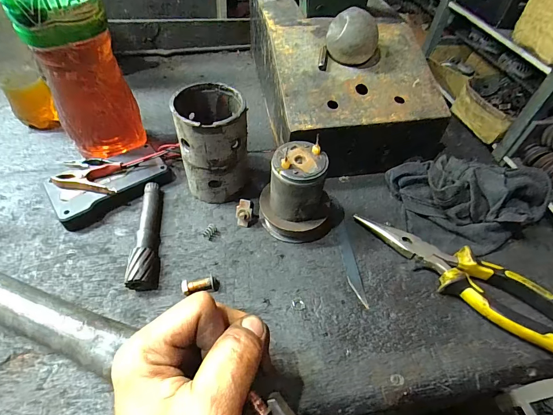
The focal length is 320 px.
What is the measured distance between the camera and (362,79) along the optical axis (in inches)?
14.29

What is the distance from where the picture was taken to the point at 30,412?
0.231 meters

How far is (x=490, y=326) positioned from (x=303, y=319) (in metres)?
0.162

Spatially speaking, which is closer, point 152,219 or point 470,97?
point 152,219

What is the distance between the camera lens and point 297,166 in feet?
0.925

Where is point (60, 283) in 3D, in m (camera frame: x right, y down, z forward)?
(-0.197, 0.069, 0.296)

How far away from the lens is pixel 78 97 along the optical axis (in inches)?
12.82

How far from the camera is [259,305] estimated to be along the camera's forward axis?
28.9cm

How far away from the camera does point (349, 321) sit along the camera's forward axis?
0.282m

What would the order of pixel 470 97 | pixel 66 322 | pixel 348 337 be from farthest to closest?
pixel 470 97, pixel 348 337, pixel 66 322

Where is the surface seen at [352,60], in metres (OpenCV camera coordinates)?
(0.084, -0.163, 0.357)

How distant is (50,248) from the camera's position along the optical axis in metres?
0.316

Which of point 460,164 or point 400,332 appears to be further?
point 460,164

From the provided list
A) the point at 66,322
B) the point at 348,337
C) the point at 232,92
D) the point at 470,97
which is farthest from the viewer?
the point at 470,97

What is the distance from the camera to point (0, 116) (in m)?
0.443

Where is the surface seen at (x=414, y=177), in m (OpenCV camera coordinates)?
(0.148, -0.033, 0.347)

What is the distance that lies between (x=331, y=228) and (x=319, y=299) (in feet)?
0.264

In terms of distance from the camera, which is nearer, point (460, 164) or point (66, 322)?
point (66, 322)

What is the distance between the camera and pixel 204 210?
35.0 centimetres

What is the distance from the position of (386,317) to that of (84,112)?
35.9 cm

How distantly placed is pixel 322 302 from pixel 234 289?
0.080 meters

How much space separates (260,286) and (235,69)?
41.3 cm

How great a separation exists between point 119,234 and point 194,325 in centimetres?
19.2
